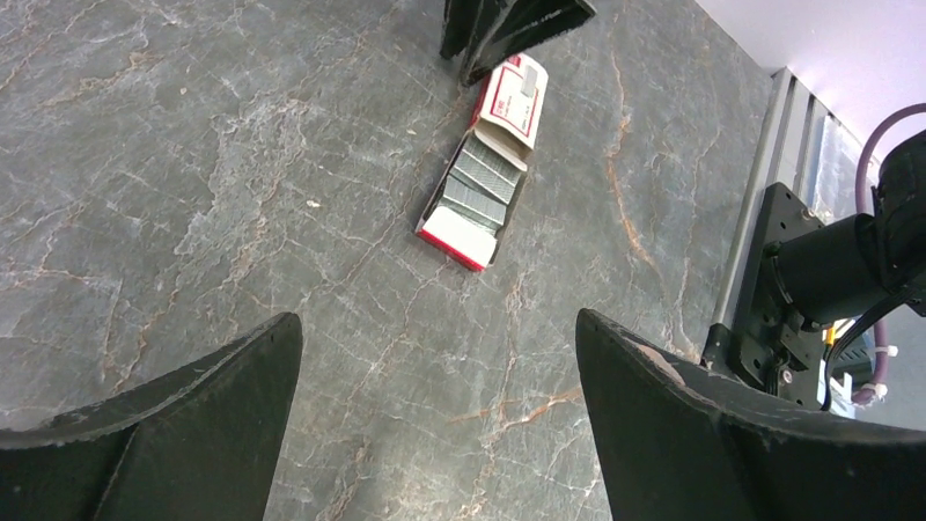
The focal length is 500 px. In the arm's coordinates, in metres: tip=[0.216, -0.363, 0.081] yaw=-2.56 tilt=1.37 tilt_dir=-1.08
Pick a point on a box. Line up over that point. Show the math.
Box: pixel (464, 227)
Going straight down, the gripper lands at: (367, 377)
Offset right in the picture ≈ 0.036 m
Offset up in the picture ≈ 0.070 m
Picture right, in the arm's axes = (cos(yaw), sin(yaw)) = (cos(-2.56), sin(-2.56)) = (-0.836, -0.549)
Picture up, in the arm's axes = (-sin(yaw), cos(yaw)) = (0.549, -0.836)
Move = offset right × picture right + offset up × picture up = 0.036 × (-0.836, -0.549) + 0.070 × (0.549, -0.836) = (0.008, -0.078) m
Goal = tip + move = (0.216, -0.363) + (0.008, -0.078) = (0.224, -0.441) m
Length of the move = √(0.008² + (-0.078)²) = 0.078 m
Already lined up (within 0.02 m)? 0.078 ≥ 0.02, so no
